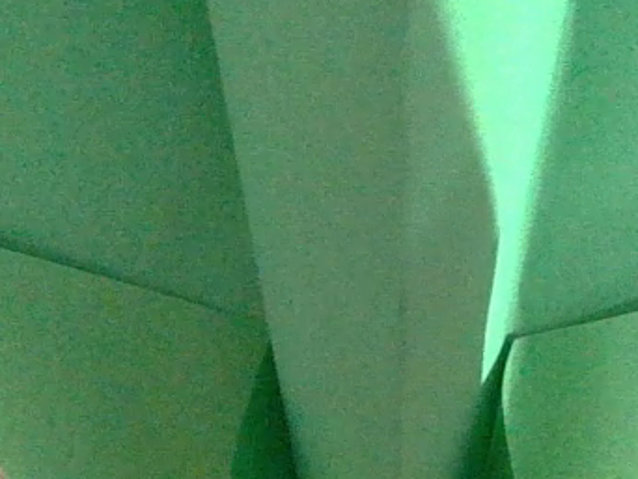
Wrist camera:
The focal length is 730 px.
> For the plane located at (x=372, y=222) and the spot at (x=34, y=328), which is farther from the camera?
The spot at (x=34, y=328).
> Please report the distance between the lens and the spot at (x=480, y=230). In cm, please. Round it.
7 cm from the camera.
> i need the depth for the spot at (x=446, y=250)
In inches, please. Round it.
It's roughly 3 in from the lens.
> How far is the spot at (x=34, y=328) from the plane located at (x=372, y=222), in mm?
Roughly 46 mm in a straight line.
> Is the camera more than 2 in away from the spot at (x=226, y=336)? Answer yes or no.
yes
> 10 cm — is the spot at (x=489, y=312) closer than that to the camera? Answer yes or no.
yes
